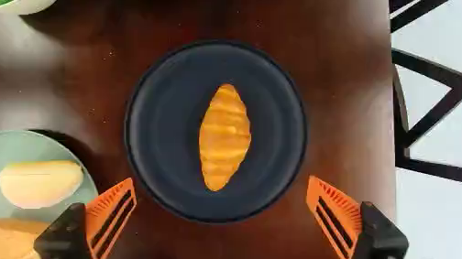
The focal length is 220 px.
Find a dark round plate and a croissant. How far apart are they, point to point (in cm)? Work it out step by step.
Dark round plate: pixel (170, 102), depth ≈ 31.7 cm
Croissant: pixel (225, 130), depth ≈ 27.2 cm
Offset in the image plane ≈ 9.0 cm
Depth offset = 31.7 - 27.2 = 4.5 cm
Distance = sqrt(offset in the image plane^2 + depth offset^2) = sqrt(9.0^2 + 4.5^2) = 10.1 cm
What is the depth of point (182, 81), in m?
0.312
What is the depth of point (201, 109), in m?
0.316
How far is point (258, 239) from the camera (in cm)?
32.7
